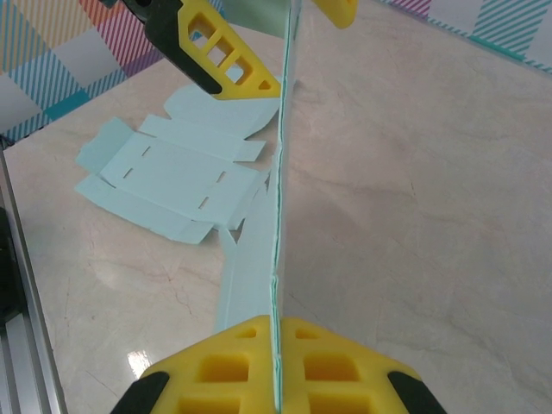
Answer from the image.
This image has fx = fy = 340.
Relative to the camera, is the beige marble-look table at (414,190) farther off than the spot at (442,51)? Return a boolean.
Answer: False
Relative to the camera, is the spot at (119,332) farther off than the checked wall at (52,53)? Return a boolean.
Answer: False
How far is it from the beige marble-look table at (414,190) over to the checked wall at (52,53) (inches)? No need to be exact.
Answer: About 26 in.
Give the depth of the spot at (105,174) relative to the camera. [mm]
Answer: 509 mm from the camera.
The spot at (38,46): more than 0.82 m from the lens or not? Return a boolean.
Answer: False
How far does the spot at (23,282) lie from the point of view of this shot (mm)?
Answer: Estimated at 437 mm.
